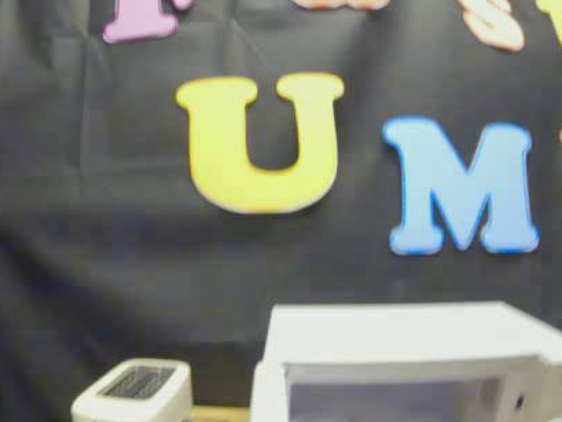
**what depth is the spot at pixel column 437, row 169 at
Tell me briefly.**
Approximately 35.9 inches.

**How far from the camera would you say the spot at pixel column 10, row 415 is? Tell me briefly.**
32.8 inches from the camera.

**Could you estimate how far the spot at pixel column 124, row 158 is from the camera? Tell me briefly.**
34.5 inches, roughly.

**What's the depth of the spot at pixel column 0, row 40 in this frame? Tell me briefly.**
Roughly 33.8 inches from the viewpoint.

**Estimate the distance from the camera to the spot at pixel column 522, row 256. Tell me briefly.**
It's roughly 35.4 inches from the lens.

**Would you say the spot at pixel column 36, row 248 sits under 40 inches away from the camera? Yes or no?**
yes

